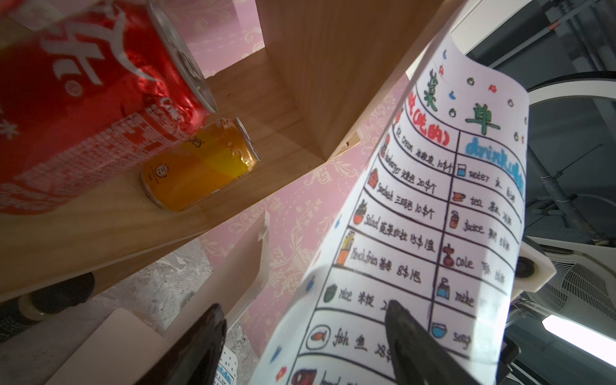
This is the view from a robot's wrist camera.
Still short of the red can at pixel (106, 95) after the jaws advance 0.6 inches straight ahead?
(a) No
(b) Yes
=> (b) Yes
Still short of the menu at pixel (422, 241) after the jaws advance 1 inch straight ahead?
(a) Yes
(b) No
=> (a) Yes
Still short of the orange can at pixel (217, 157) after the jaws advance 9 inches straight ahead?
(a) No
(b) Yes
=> (a) No
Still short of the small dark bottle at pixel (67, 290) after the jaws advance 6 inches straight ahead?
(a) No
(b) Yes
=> (a) No
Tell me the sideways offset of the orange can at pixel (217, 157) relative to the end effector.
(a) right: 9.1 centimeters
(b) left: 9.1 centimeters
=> (b) left: 9.1 centimeters
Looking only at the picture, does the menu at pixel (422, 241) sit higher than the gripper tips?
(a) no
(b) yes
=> (b) yes
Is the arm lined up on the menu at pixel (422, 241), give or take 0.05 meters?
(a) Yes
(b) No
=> (b) No
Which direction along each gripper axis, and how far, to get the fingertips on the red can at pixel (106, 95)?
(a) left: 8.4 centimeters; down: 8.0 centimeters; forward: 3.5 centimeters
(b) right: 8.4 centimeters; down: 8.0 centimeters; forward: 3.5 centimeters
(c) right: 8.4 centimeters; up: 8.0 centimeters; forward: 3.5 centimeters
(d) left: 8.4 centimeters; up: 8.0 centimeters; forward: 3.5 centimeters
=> (d) left: 8.4 centimeters; up: 8.0 centimeters; forward: 3.5 centimeters
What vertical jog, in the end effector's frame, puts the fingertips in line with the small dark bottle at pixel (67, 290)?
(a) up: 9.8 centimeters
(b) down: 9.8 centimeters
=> (b) down: 9.8 centimeters
